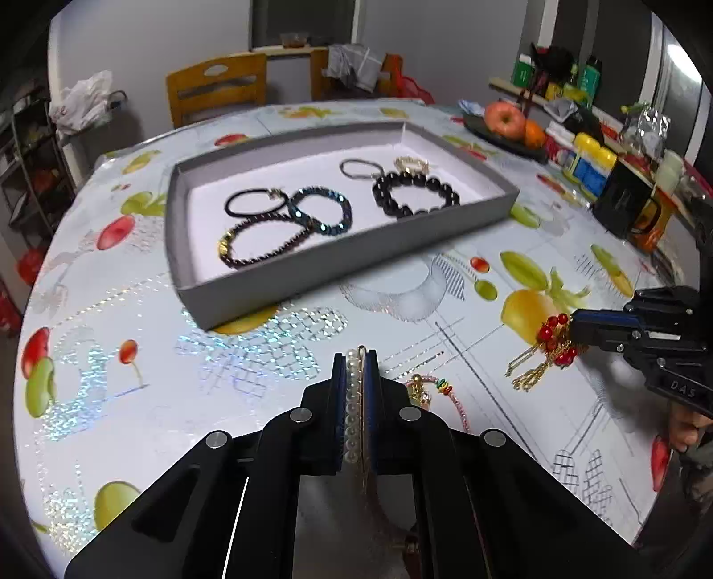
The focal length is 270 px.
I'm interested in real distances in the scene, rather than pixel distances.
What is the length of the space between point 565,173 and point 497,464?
2.005 ft

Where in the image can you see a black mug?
(624,205)

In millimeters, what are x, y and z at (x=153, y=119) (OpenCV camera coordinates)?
(-890, -765, 758)

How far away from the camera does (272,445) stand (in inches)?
2.55

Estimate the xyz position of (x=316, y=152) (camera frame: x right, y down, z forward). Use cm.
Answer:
(-4.8, -16.7, 29.0)

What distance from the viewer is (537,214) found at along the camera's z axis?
0.897 ft

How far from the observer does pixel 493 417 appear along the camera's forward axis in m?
0.125

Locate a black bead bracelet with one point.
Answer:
[415,194]

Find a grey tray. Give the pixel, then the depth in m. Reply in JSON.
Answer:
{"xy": [338, 263], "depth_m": 0.162}

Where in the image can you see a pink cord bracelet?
(446, 392)

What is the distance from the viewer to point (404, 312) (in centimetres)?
16.5

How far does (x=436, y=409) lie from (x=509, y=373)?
5.4 cm

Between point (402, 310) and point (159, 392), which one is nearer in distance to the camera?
point (159, 392)

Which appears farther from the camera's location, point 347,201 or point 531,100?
point 531,100

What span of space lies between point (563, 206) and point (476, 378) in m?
0.342

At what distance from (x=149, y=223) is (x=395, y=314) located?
24.2cm

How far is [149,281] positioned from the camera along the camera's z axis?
0.532 ft

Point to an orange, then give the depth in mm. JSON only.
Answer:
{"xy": [534, 134], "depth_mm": 404}

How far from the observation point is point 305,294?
0.167 metres

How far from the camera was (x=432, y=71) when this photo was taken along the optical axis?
103.0 centimetres

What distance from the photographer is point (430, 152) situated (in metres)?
0.306

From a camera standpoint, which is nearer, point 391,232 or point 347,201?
point 391,232

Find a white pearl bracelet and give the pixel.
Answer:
(352,401)
